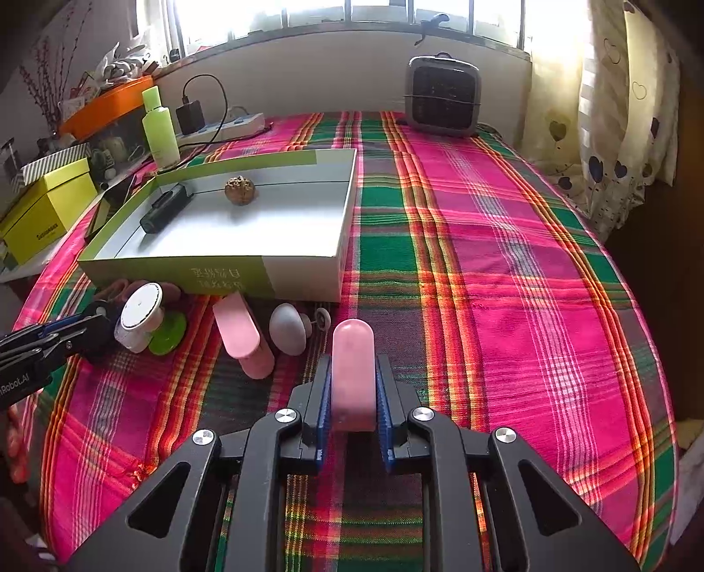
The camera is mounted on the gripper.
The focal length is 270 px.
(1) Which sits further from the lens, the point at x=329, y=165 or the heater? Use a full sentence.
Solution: Checking the heater against the point at x=329, y=165, the farther from the camera turns out to be the heater.
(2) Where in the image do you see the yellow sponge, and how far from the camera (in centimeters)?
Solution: I don't see any yellow sponge in this image.
